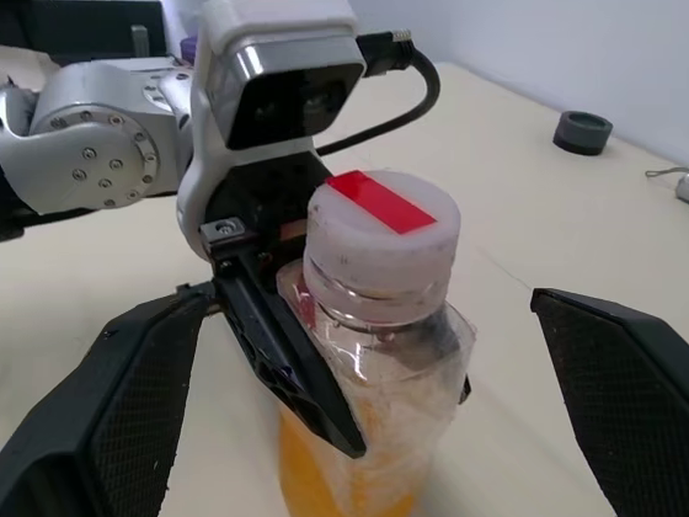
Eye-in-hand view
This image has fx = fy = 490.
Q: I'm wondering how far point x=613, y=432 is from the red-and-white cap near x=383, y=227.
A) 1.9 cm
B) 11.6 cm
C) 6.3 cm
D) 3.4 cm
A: C) 6.3 cm
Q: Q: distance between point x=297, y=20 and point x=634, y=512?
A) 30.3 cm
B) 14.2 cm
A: B) 14.2 cm
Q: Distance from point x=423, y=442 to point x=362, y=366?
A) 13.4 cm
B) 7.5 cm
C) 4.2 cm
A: C) 4.2 cm
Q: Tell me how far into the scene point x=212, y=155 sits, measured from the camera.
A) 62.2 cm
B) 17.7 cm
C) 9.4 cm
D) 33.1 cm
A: B) 17.7 cm
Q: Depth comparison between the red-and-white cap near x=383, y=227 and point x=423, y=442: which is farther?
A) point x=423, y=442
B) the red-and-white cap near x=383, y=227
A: A) point x=423, y=442
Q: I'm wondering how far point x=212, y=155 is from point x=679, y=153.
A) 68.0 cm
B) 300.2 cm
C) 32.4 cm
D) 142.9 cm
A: A) 68.0 cm
